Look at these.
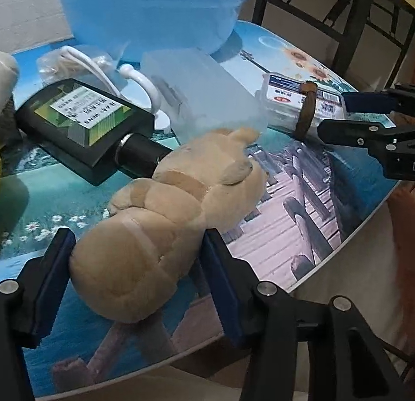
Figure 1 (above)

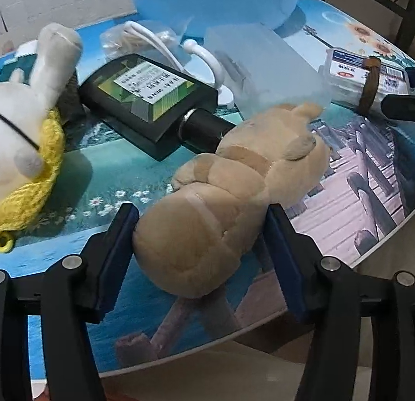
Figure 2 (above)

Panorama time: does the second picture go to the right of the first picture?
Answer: no
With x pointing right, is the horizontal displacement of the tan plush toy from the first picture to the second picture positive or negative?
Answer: positive
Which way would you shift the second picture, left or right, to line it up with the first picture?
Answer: left
